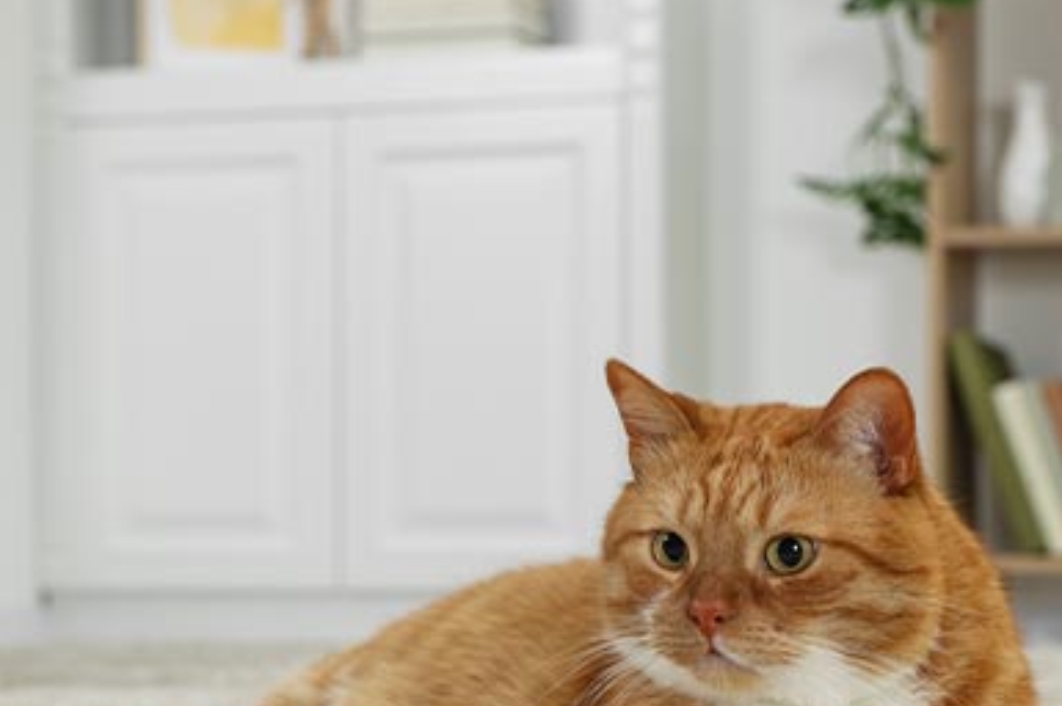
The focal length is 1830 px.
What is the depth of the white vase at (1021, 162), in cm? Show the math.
Endpoints: (1037, 79), (1017, 226)
Real span ≈ 25.7 cm
Span in pixels = √((1037 − 1017)² + (226 − 79)²) = 148 px
Depth = focal length × real span ÷ span in pixels = 1830 × 25.7 ÷ 148 = 317.8 cm
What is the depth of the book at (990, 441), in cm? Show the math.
Endpoints: (974, 332), (1014, 549)
Real span ≈ 37.0 cm
Span in pixels = √((1014 − 974)² + (549 − 332)²) = 221 px
Depth = focal length × real span ÷ span in pixels = 1830 × 37.0 ÷ 221 = 306.4 cm
